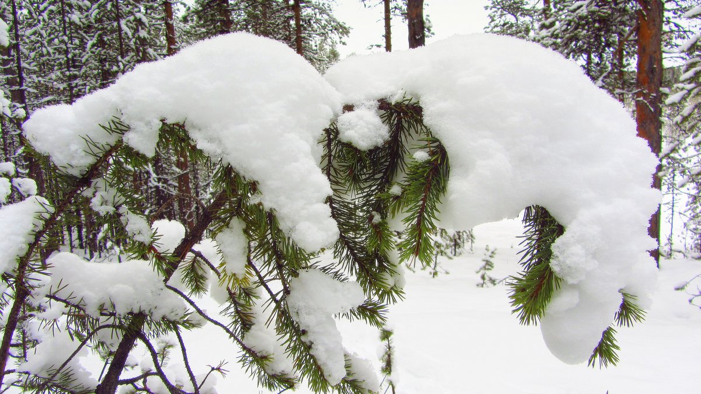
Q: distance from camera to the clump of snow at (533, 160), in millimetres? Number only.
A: 572
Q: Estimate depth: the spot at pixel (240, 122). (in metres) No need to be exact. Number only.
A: 0.57
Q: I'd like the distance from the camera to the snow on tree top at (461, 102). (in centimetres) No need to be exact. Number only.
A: 61
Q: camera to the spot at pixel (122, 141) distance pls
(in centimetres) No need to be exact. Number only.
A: 58
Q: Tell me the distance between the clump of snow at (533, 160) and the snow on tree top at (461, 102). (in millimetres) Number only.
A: 137
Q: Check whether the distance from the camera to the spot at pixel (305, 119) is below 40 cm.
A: nope
